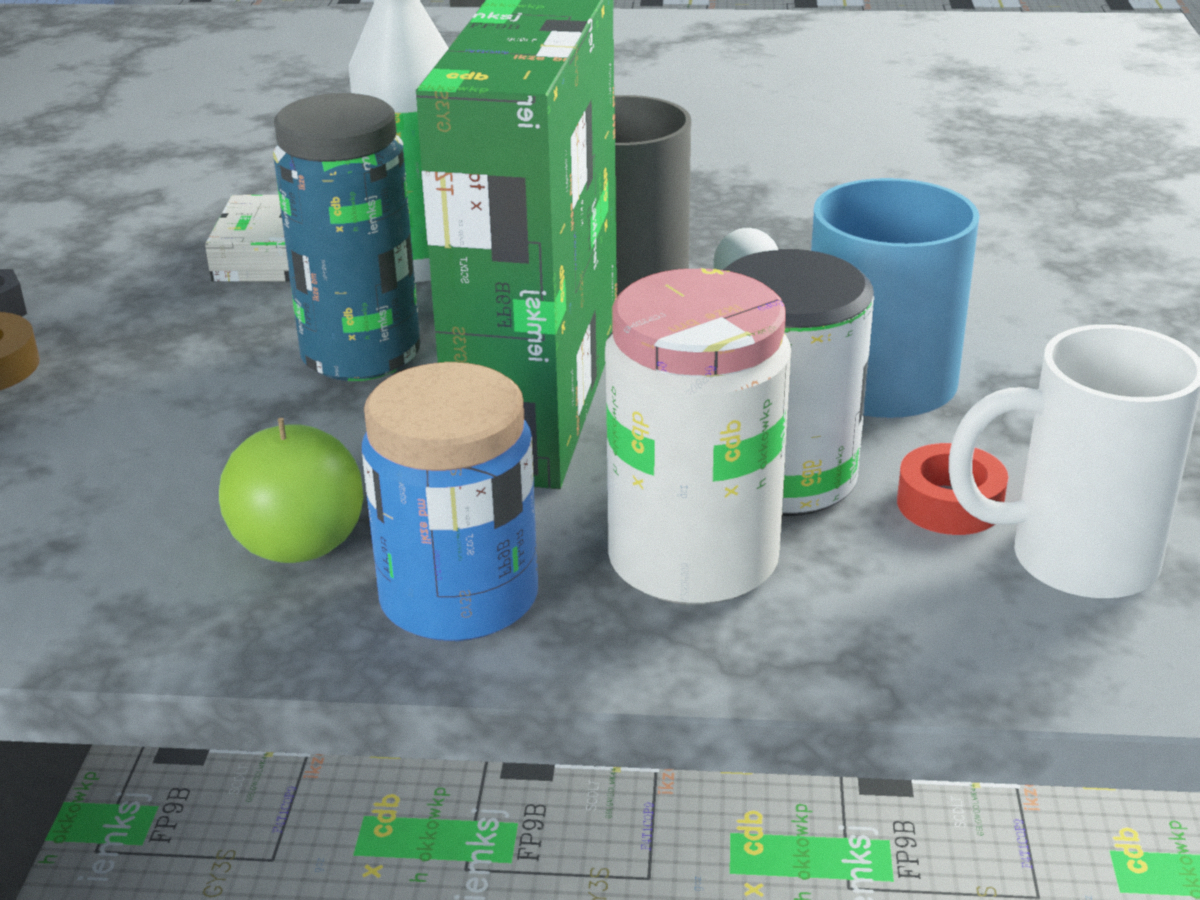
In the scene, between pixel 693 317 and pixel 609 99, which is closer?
pixel 693 317

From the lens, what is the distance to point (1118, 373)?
716mm

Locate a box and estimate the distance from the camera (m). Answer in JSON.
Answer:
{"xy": [525, 207], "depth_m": 0.705}

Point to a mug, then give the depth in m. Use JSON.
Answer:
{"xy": [1093, 458], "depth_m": 0.672}

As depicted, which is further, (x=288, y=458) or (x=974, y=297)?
(x=974, y=297)

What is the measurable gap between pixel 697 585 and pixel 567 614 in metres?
0.059

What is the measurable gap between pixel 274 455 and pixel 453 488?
0.111m

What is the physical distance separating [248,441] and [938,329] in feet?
1.152

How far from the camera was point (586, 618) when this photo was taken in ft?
2.301

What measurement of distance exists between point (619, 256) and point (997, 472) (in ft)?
0.938

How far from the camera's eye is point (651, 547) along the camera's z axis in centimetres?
69.1

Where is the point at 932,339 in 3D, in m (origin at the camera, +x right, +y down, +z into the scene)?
(0.171, -0.057, 0.816)

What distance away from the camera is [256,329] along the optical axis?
3.053 feet

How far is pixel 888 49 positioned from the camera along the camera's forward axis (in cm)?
132.4

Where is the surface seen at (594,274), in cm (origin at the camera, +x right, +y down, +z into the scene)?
(-0.3, -9.2, 82.8)

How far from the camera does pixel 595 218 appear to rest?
81.7cm

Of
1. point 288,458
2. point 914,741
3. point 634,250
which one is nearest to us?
point 914,741

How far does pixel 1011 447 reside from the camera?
812 mm

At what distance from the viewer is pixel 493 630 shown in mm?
684
